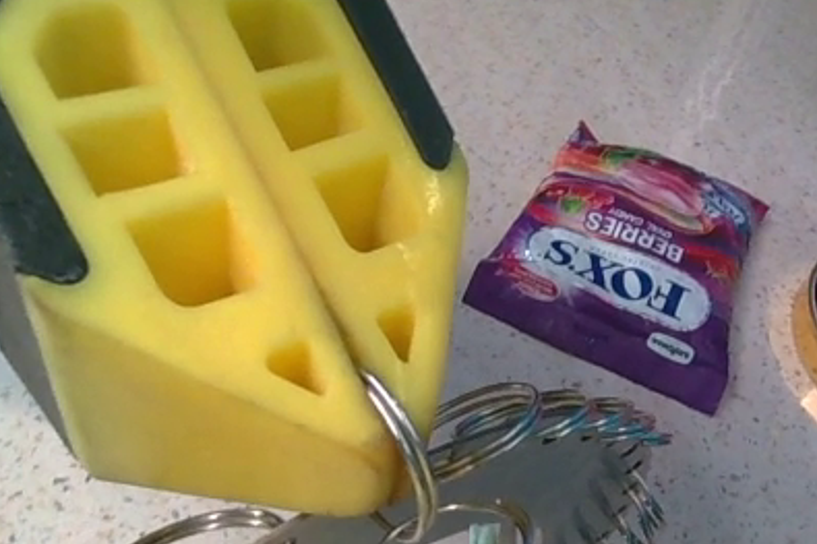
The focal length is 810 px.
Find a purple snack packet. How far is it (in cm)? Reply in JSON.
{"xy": [617, 267], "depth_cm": 41.4}
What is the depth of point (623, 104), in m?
0.55
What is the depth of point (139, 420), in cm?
8.2
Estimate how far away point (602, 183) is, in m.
0.44
